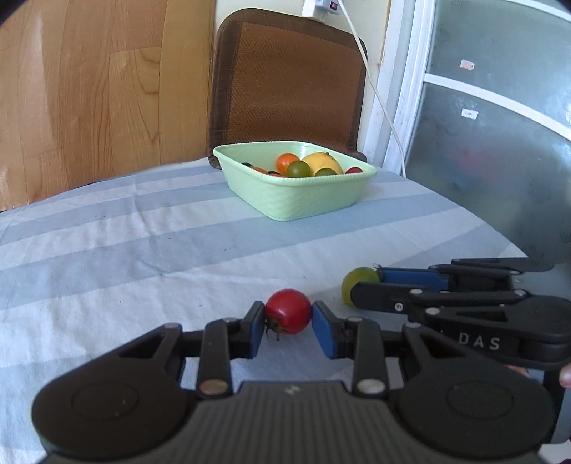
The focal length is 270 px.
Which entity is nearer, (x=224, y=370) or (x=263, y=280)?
(x=224, y=370)

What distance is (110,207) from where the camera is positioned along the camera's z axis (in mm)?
275

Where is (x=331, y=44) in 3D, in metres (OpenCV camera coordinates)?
(0.083, -0.426, 0.441)

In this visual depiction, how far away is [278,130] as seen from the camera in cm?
50.9

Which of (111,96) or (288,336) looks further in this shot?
(111,96)

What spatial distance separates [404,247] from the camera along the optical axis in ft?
0.902

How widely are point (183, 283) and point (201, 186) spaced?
205mm

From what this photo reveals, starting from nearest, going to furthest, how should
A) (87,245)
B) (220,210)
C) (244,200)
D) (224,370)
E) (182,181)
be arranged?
1. (224,370)
2. (87,245)
3. (220,210)
4. (244,200)
5. (182,181)

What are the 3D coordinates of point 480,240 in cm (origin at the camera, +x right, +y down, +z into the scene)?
(28.1, -0.7, 32.6)

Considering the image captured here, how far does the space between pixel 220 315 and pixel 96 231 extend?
18.0 centimetres

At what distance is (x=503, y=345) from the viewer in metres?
0.079

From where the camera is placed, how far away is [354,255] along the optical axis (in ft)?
0.819

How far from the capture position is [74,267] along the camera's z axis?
177mm

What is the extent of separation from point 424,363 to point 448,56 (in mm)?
676

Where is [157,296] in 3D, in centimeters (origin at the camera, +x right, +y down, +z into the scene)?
(-9.8, 3.7, 17.3)

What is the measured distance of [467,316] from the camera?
104mm

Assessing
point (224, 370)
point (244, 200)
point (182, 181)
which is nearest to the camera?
point (224, 370)

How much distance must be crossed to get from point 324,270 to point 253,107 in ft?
1.229

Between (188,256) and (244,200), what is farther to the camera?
(244,200)

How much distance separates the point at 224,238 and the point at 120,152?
0.305 m

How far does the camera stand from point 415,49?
473 millimetres

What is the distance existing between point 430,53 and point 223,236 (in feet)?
2.102

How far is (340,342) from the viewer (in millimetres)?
103
